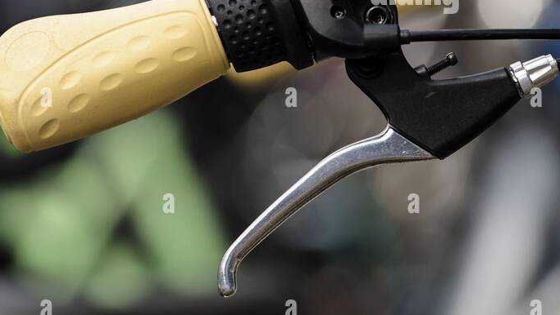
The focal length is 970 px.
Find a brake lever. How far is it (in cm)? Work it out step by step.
Pixel: (405, 130)
Edge pixels: (220, 260), (548, 56)
Size in pixels = sqrt((548 - 220)**2 + (260 - 56)**2) = 386 px
True size ~ 16.2 cm
Distance = focal length * true size / size in pixels = 970 * 16.2 / 386 = 40.7 cm
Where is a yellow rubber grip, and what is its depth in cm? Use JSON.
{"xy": [100, 68], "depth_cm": 37.3}
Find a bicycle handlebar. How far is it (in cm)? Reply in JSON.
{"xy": [291, 13], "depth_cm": 38.3}
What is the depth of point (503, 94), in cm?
40.8
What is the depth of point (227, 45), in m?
0.386
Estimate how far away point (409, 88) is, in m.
0.408
